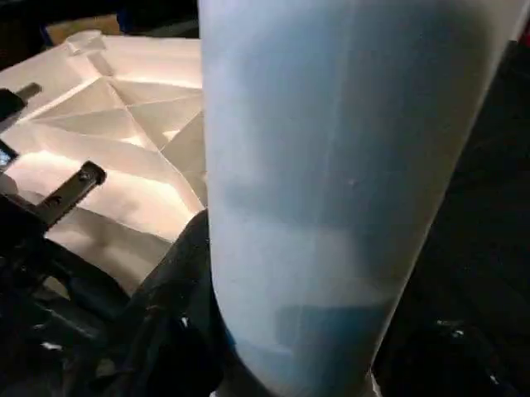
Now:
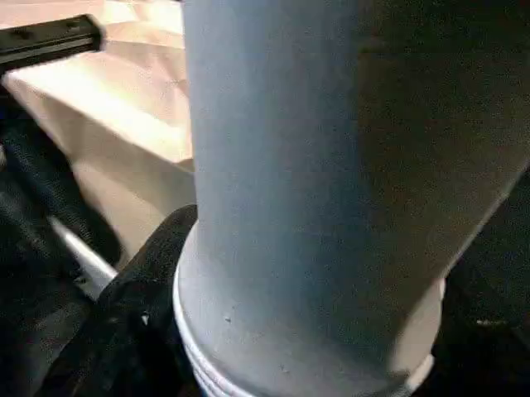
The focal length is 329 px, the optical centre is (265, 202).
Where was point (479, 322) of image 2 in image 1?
on the gripper
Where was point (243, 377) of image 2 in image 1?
out of view
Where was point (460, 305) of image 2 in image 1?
on the gripper
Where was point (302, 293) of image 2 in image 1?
out of view
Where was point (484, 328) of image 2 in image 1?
on the gripper
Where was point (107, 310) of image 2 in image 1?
on the gripper
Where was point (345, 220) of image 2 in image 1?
out of view
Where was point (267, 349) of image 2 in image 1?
out of view
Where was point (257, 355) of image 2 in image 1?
out of view
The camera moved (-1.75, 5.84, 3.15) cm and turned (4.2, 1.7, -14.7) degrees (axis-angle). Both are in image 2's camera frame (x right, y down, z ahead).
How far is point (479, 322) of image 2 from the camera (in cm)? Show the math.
In image 1: it moves with the camera, so can't triangulate
Estimated depth ≈ 6.1 cm
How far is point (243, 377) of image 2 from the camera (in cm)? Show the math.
In image 1: out of view, so can't triangulate
Estimated depth ≈ 6.2 cm
